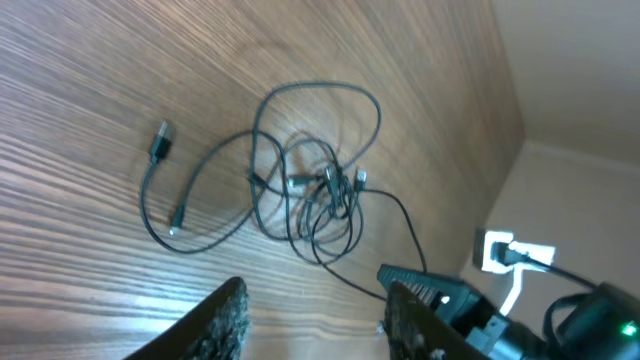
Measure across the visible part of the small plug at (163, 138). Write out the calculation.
True span ≈ 3.3 cm
Edges: (154, 162), (169, 126)
Span in pixels = √((169 - 154)² + (162 - 126)²) = 39 px
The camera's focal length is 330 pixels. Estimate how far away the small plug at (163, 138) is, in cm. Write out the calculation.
Depth = focal length · true span / span in pixels = 330 · 3.3 / 39 = 27.9 cm
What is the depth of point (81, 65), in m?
0.22
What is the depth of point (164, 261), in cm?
30.7
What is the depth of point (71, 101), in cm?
22.3
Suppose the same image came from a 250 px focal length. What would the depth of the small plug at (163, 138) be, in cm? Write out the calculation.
Depth = focal length · true span / span in pixels = 250 · 3.3 / 39 = 21.2 cm
